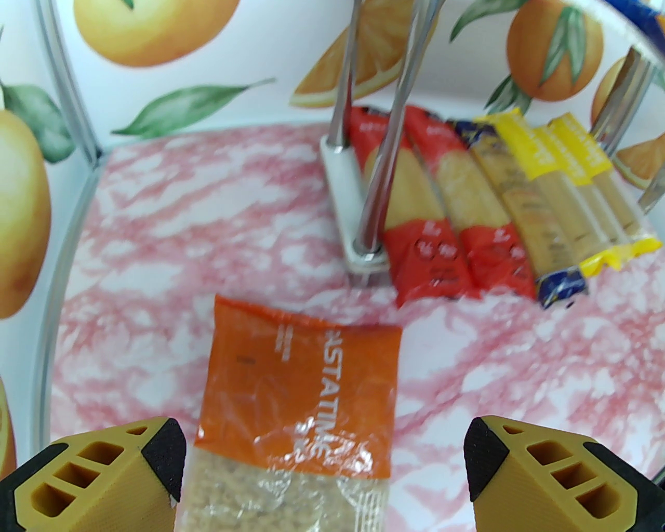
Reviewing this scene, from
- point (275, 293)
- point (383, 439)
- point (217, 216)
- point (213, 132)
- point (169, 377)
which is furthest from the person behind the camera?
point (213, 132)

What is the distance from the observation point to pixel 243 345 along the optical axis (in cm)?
29.5

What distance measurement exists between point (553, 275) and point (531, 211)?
7.8cm

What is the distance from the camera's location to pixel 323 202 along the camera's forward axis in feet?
1.479

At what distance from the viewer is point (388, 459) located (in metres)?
0.277

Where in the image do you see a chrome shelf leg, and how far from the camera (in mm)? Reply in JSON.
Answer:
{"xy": [384, 156], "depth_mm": 225}

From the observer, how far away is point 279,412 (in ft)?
0.872

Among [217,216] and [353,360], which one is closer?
[353,360]

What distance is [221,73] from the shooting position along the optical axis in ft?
1.567

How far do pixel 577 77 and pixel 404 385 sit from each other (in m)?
0.700

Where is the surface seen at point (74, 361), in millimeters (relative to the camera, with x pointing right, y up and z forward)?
(-288, -108, 314)

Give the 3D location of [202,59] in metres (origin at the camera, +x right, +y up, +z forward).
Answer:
(-0.187, 0.325, 0.449)

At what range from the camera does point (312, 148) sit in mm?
510

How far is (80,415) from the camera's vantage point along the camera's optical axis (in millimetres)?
283

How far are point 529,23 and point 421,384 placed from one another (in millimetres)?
609

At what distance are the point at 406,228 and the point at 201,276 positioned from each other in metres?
0.232

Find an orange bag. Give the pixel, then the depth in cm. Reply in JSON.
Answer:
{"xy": [295, 400], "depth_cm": 27.1}

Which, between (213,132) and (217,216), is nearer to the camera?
(217,216)

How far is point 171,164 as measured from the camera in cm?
48.4
